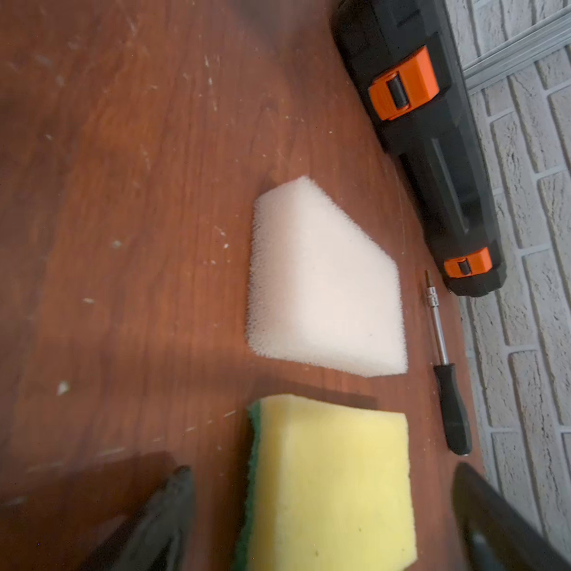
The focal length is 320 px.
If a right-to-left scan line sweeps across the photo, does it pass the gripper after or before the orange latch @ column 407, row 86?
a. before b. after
b.
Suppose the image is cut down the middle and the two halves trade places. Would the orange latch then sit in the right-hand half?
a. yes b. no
b.
